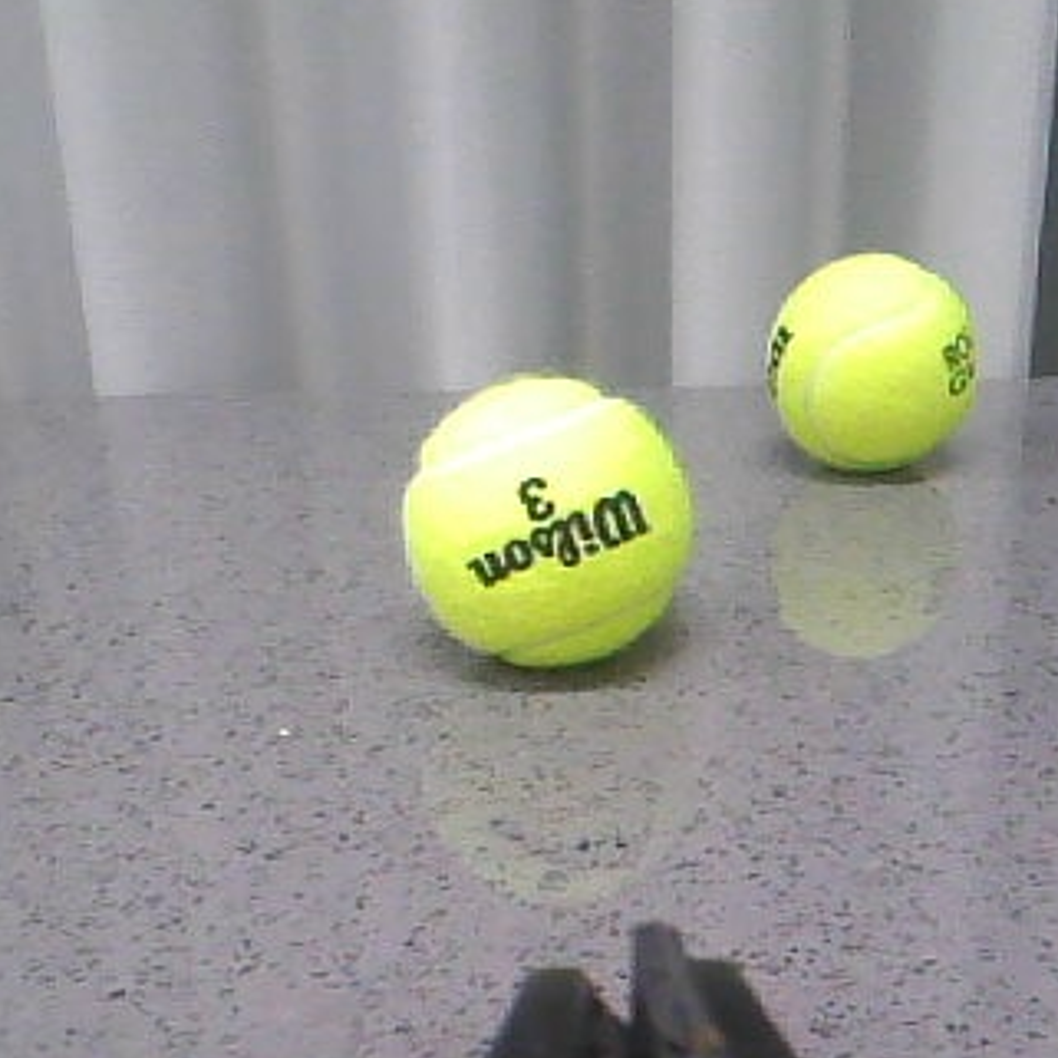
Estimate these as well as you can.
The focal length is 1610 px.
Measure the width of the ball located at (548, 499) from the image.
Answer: A grasp on the ball located at (548, 499) requires a jaw opening of about 0.067m.
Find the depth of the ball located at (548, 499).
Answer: Measured from the camera, the ball located at (548, 499) is 0.359m away.
